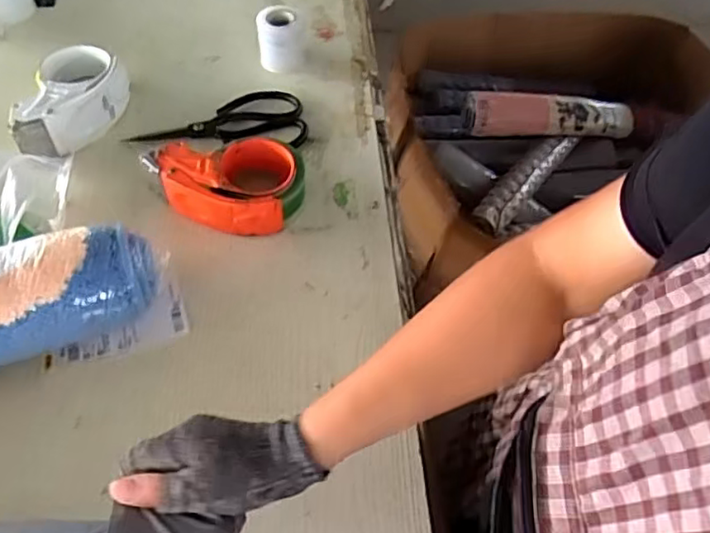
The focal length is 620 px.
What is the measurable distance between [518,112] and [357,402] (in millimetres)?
881

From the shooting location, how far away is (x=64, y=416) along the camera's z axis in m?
0.55

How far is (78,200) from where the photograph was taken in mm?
683

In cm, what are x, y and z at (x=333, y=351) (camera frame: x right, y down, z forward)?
(-2.0, 8.0, 59.4)

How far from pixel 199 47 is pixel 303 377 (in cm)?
47.2

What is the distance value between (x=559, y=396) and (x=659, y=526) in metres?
0.08

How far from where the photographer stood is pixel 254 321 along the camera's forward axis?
1.973ft

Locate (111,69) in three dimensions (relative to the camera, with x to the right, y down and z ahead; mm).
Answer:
(-280, -226, 706)

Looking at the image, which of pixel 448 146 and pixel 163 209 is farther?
pixel 448 146

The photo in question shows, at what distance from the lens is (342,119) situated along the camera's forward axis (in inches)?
29.36

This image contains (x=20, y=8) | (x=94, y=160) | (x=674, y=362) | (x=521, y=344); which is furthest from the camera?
(x=20, y=8)

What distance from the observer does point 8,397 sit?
551 mm

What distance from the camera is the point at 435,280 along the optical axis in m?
1.16

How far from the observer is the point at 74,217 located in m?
0.68

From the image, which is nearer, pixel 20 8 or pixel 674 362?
pixel 674 362

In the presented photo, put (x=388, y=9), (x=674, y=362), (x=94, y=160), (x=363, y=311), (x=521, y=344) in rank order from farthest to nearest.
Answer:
(x=388, y=9), (x=94, y=160), (x=363, y=311), (x=521, y=344), (x=674, y=362)

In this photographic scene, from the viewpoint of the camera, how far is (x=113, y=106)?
703 millimetres

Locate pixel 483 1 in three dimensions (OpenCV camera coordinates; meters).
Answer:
(0.419, -0.862, 1.971)

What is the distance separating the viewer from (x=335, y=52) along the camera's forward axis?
81.0 cm

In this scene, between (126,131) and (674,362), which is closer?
(674,362)

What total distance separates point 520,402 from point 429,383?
0.14 metres

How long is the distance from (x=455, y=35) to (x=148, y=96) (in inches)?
27.03

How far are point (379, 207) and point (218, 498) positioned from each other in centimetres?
36.8
